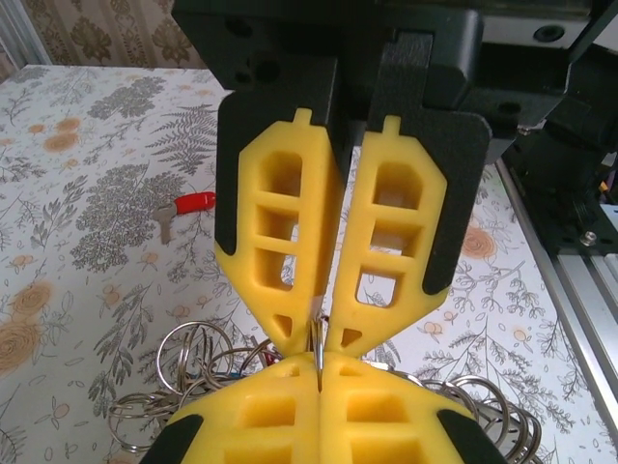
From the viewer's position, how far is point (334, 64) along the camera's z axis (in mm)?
87

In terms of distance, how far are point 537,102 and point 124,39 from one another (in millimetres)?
719

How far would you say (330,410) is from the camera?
0.065 meters

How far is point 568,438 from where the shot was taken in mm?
243

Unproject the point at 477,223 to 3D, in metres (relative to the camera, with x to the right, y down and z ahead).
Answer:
(0.164, -0.009, 0.373)

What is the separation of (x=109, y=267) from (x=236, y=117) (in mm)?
303

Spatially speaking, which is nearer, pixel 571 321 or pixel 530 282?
pixel 571 321

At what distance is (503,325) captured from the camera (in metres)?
0.298

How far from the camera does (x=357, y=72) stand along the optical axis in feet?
0.313

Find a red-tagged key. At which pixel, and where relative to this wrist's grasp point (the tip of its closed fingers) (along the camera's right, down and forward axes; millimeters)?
(184, 205), offset (-131, -62, 288)

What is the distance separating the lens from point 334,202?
0.105 meters

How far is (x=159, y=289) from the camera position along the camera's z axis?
1.052ft

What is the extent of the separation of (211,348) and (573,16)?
27.5 centimetres

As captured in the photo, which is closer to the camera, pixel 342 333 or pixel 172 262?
pixel 342 333

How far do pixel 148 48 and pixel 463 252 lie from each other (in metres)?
0.616

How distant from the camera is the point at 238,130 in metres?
0.090

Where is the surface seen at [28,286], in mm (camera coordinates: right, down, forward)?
(-245, 47, 322)

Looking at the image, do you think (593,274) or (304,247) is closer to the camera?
(304,247)
